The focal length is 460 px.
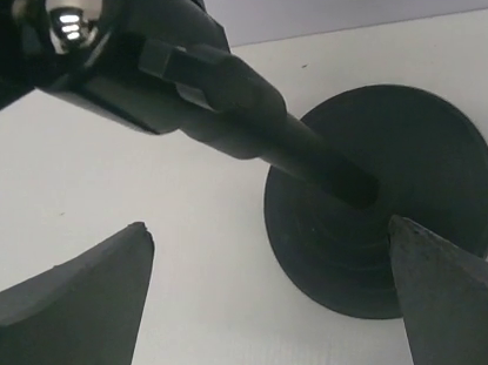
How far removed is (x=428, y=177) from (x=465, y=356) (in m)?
0.120

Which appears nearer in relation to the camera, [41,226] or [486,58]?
[486,58]

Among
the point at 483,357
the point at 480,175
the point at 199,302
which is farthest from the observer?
the point at 199,302

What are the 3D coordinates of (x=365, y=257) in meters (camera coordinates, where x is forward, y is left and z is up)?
(0.204, -0.055, -0.034)

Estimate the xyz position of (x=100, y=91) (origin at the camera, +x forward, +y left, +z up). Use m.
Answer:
(0.081, 0.025, 0.016)

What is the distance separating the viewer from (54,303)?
0.087 meters

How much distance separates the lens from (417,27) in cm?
22.7

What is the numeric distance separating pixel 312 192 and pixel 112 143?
0.555 feet

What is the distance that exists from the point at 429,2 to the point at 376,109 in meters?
0.056

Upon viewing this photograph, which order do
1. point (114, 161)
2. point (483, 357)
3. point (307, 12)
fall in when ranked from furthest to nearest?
point (114, 161) > point (307, 12) > point (483, 357)

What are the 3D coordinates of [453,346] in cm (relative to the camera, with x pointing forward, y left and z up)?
(9.5, -4.5, -3.5)

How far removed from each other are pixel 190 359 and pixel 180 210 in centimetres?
8.6

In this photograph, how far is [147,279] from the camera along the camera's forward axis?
14.6 centimetres

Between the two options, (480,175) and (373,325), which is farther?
(373,325)

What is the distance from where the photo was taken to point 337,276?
0.211m

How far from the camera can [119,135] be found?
0.330m

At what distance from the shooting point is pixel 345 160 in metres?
0.177

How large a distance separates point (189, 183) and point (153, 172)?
0.107ft

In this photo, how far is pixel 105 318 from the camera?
11.1 centimetres

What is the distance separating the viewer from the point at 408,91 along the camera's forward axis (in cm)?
21.9

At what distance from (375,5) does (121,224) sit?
205 mm

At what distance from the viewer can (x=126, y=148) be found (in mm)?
323
